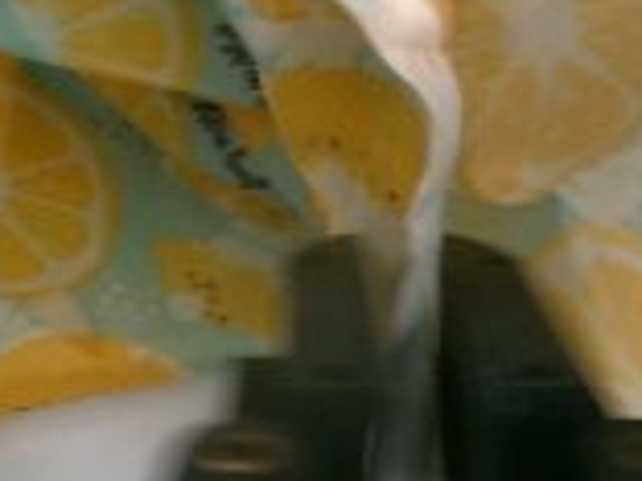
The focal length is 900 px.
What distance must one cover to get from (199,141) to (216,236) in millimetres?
21

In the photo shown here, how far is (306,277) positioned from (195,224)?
7.8 centimetres

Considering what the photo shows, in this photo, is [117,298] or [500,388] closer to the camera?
[500,388]

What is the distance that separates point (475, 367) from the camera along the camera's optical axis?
0.082 metres

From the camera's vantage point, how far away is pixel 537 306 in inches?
3.59

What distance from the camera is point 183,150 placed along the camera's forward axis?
16.5 centimetres

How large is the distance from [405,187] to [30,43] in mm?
51

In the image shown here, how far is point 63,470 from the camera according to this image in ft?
0.538

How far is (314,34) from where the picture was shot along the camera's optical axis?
0.091 meters

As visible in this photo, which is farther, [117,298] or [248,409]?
[117,298]

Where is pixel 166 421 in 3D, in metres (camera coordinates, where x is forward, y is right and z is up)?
(0.172, -0.030, -0.035)

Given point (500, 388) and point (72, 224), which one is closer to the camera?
point (500, 388)

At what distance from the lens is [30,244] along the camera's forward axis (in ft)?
0.521

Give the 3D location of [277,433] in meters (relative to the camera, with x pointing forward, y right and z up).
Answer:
(0.074, -0.004, -0.016)

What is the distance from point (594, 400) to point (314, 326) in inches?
1.07

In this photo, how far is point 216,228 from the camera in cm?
17.3

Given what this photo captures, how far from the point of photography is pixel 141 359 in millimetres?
161
